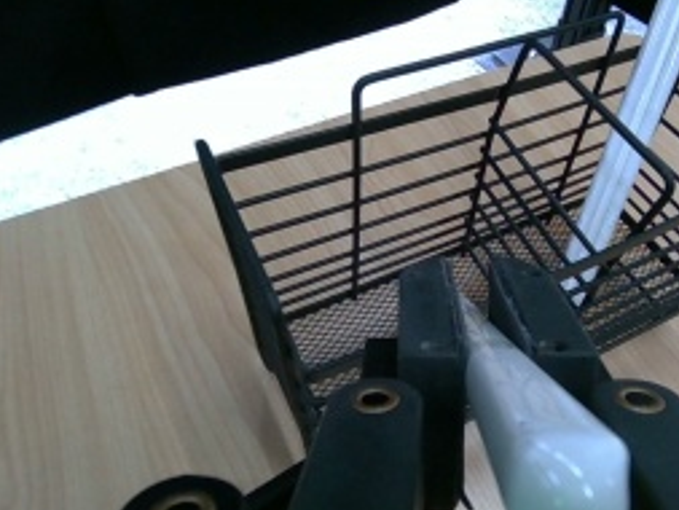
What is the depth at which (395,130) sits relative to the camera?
0.396 m

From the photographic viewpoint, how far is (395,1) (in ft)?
4.268

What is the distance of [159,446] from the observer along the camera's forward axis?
0.268 meters

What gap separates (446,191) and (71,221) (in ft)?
0.722

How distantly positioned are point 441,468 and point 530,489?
26 millimetres

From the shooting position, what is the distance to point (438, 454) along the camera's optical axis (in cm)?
8.1

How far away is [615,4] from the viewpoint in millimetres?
1343

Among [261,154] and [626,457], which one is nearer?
[626,457]

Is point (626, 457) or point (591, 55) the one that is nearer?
point (626, 457)

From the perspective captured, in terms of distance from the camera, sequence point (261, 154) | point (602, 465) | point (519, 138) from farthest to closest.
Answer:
point (519, 138), point (261, 154), point (602, 465)

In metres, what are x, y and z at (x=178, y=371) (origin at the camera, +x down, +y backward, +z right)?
(0.057, -0.291, -0.076)

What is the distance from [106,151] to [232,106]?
0.295 m

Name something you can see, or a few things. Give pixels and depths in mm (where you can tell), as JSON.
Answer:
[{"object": "long white chopstick", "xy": [648, 100], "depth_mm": 222}, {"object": "pale white stick-like utensil", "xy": [530, 422]}, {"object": "black wire basket", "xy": [521, 194]}]

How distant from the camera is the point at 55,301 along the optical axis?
0.321 metres

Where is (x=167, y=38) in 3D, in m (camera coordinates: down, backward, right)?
(-0.388, -1.109, -0.303)

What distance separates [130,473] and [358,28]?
1.209 m

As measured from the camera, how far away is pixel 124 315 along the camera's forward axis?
314 millimetres

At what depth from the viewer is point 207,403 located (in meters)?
0.279
